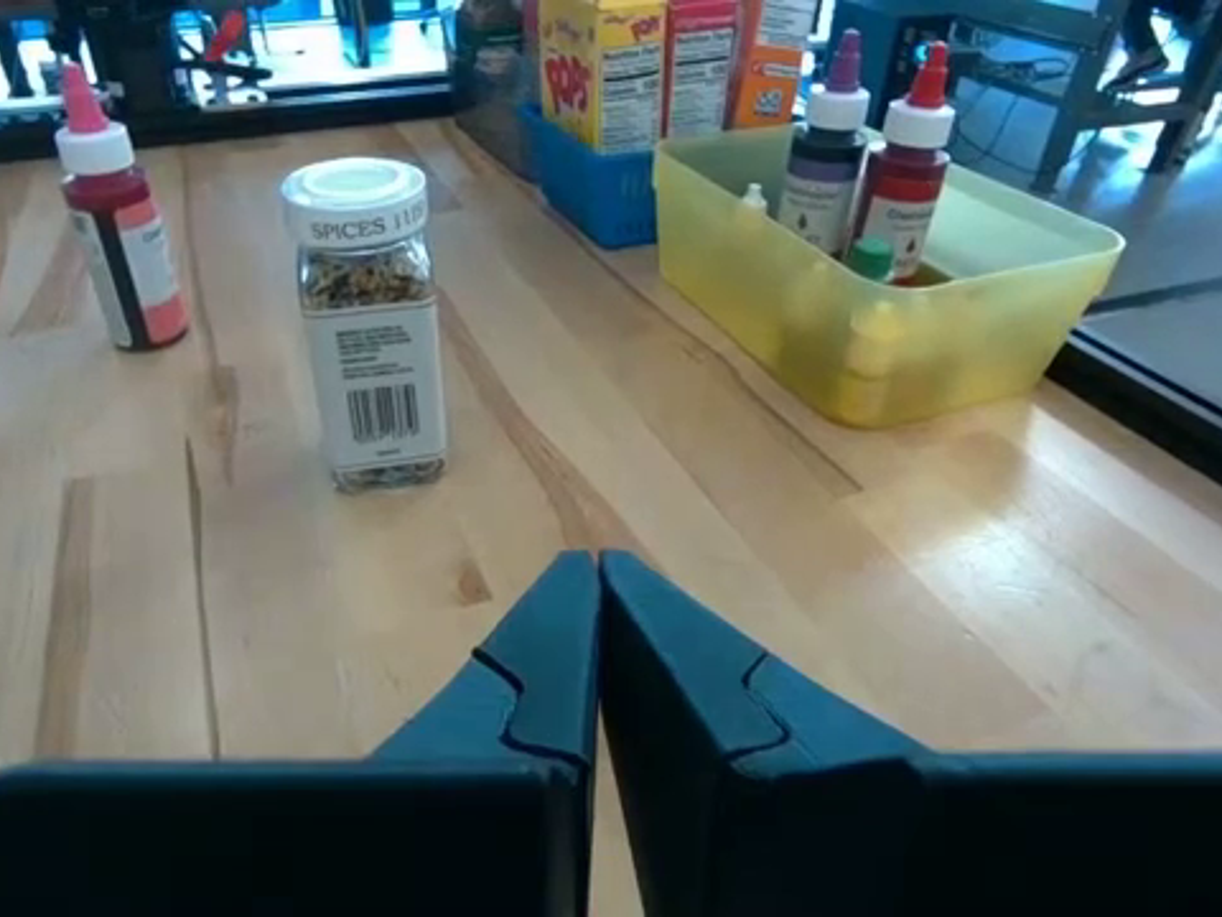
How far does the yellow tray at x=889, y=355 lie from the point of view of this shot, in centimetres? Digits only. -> 30.9
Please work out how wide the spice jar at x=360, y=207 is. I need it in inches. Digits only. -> 1.7
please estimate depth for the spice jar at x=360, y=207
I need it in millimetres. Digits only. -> 241
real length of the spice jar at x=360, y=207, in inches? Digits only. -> 4.4
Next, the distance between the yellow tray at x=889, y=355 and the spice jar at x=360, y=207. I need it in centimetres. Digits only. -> 19.9
